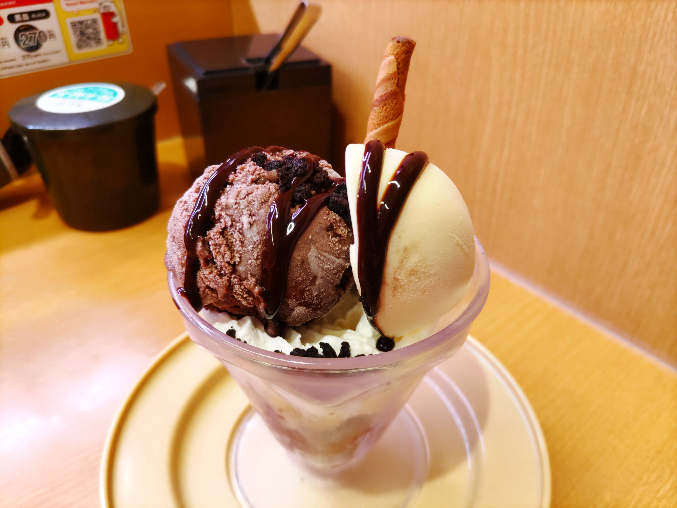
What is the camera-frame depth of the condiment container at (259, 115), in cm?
35.0
